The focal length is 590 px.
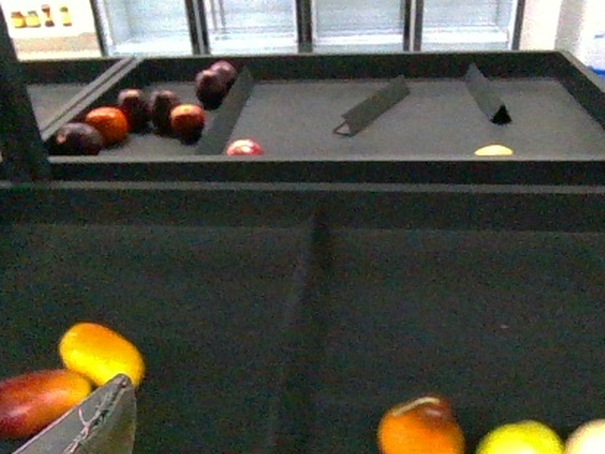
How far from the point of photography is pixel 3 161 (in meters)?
1.011

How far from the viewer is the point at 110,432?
0.087m

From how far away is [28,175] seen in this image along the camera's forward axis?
1.014 metres

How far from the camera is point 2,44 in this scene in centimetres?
92.5
